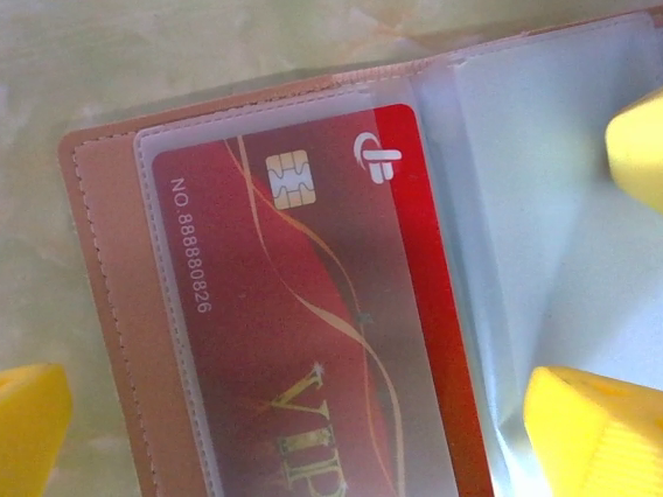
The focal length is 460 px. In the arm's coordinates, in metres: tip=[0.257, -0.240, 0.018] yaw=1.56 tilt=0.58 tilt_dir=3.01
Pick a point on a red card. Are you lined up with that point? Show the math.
Red card: pixel (302, 322)
Going straight down, the gripper lands at: (295, 360)
Error right in the image ≈ 0.001 m
Error up in the image ≈ 0.008 m
Image right, in the arm's axes = (cos(yaw), sin(yaw)) = (cos(1.56), sin(1.56)) = (0.011, 1.000)
Image up, in the arm's axes = (-sin(yaw), cos(yaw)) = (-1.000, 0.011)
Move = error right × image right + error up × image up = 0.001 × (0.011, 1.000) + 0.008 × (-1.000, 0.011) = (-0.008, 0.001) m
New position = tip + move = (0.257, -0.240) + (-0.008, 0.001) = (0.249, -0.239) m
Distance to move = √((-0.008)² + 0.001²) = 0.008 m
Lined up (within 0.02 m)? 0.008 < 0.02, so yes
